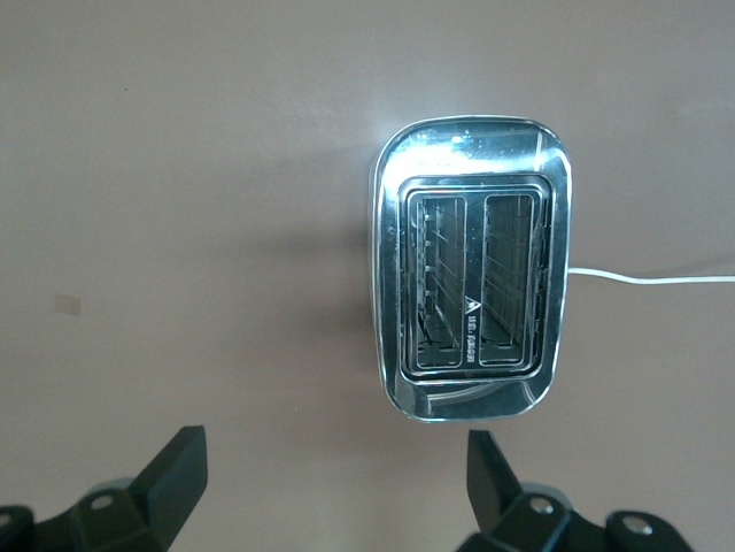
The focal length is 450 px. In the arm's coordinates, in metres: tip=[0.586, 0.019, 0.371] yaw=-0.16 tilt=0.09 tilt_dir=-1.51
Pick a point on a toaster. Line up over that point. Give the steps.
Toaster: pixel (471, 299)
Going straight down, the gripper lands at: (351, 264)
Gap right in the image ≈ 0.098 m
Gap up in the image ≈ 0.002 m
Image right, in the arm's axes = (cos(yaw), sin(yaw)) = (cos(-0.16), sin(-0.16)) = (0.987, -0.159)
Image up, in the arm's axes = (-sin(yaw), cos(yaw)) = (0.159, 0.987)
Move = gap right × image right + gap up × image up = 0.098 × (0.987, -0.159) + 0.002 × (0.159, 0.987) = (0.097, -0.014) m
Target = tip + move = (0.586, 0.019) + (0.097, -0.014) = (0.683, 0.005) m
Distance to move = √(0.097² + (-0.014)²) = 0.098 m
Lined up to begin with (within 0.02 m)? 0.098 ≥ 0.02, so no
